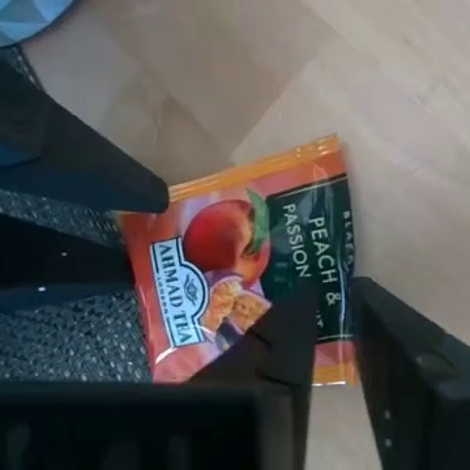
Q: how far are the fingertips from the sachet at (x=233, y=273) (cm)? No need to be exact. 3 centimeters, roughly.
